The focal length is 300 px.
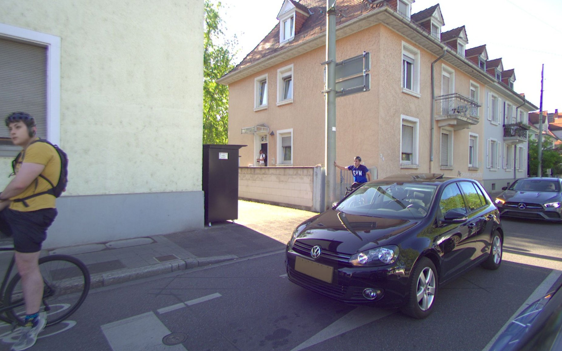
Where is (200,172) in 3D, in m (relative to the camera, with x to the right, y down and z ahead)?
(-1.91, -0.06, 7.16)

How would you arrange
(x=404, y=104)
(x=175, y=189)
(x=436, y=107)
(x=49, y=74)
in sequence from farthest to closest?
(x=436, y=107) → (x=404, y=104) → (x=175, y=189) → (x=49, y=74)

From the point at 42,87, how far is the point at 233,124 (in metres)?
15.3

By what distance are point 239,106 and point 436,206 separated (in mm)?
16885

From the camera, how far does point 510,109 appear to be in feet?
82.1

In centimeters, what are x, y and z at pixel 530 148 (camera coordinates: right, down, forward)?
(2336, -243, 2867)

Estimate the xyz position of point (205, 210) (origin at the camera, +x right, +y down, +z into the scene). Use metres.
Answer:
(-1.82, 0.81, 7.28)

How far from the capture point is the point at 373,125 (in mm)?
12334

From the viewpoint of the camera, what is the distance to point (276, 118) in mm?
16982

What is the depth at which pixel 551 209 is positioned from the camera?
9311mm

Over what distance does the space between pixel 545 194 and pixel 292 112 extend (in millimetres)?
10681

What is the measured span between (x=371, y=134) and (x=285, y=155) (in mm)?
5814

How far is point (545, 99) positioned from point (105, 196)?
1578 inches

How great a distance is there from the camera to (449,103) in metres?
16.9

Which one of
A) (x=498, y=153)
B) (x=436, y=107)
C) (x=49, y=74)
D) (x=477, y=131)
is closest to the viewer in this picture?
(x=49, y=74)

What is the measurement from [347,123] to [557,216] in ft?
24.8

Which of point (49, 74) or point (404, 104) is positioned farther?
point (404, 104)

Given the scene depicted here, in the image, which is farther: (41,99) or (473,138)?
(473,138)

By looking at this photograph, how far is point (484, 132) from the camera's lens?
2027cm

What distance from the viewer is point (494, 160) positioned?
73.3 feet

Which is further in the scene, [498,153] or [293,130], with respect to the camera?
[498,153]

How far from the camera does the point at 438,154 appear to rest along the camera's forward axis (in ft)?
51.4

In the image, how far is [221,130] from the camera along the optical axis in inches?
1165
